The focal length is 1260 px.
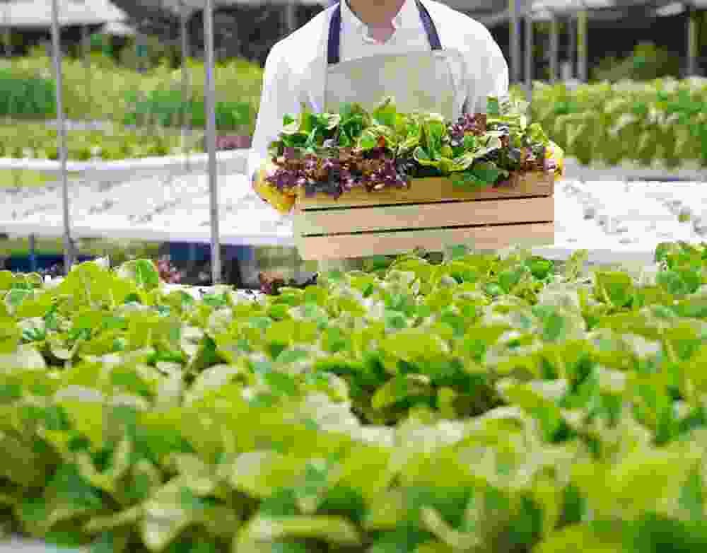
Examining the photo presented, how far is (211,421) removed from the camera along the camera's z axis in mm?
1456

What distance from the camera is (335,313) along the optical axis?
2.22m

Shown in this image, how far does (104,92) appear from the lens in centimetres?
1197

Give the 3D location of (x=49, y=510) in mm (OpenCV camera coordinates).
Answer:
(-362, 278, 1500)

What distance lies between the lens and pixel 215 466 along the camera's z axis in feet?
4.71

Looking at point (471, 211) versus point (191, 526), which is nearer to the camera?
point (191, 526)

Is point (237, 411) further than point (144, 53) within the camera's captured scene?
No

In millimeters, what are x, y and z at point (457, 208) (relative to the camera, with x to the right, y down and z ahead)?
(253, -165, 3088)

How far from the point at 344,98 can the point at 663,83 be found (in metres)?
5.99

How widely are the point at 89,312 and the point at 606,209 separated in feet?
11.9

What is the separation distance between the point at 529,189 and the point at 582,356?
4.72 feet

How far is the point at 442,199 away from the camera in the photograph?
3098 millimetres

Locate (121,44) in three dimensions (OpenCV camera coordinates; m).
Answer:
(-4.35, -4.35, 23.67)

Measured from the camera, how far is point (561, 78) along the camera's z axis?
70.1 ft

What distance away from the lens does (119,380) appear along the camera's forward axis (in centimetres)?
169

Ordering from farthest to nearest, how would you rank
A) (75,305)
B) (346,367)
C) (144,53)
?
(144,53)
(75,305)
(346,367)

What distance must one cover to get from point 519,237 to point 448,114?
0.53 meters

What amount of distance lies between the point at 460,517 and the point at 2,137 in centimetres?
888

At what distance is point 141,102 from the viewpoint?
10.8m

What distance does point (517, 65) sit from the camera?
6.02m

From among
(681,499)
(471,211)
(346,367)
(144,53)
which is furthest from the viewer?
(144,53)

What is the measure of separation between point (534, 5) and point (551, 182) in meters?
12.1

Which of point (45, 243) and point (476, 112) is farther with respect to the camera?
point (45, 243)
